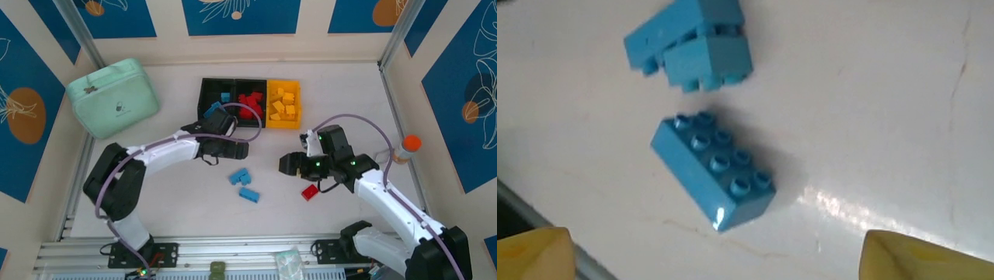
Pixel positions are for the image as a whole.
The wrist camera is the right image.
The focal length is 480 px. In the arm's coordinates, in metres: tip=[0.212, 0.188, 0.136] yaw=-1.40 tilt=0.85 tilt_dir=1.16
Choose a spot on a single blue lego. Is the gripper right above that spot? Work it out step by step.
Single blue lego: pixel (713, 170)
Going straight down, the gripper lands at: (936, 159)
Error right in the image ≈ -0.094 m
Error up in the image ≈ -0.015 m
Image right, in the arm's axes = (cos(yaw), sin(yaw)) = (cos(-1.40), sin(-1.40)) = (0.170, -0.985)
Image up, in the arm's axes = (-sin(yaw), cos(yaw)) = (0.985, 0.170)
Move = error right * image right + error up * image up = -0.094 * (0.170, -0.985) + (-0.015) * (0.985, 0.170) = (-0.031, 0.090) m
Target = tip + move = (0.212, 0.188) + (-0.031, 0.090) = (0.181, 0.278) m
Length of the move = sqrt((-0.031)^2 + 0.090^2) = 0.095 m
Lined up (within 0.02 m)? 0.095 >= 0.02, so no
